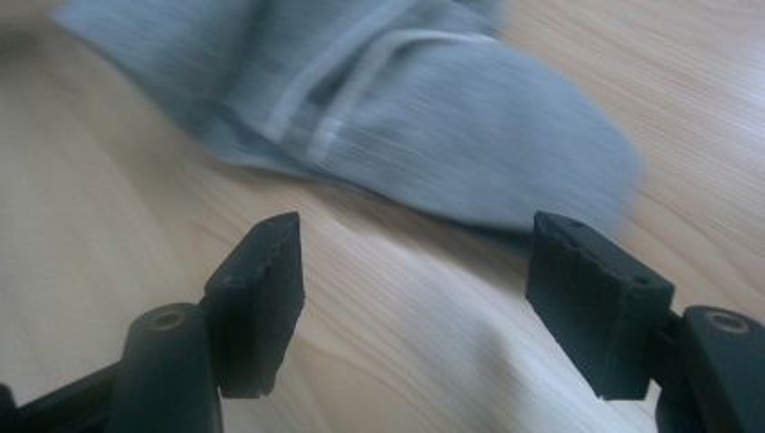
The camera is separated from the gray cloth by 6 inches.
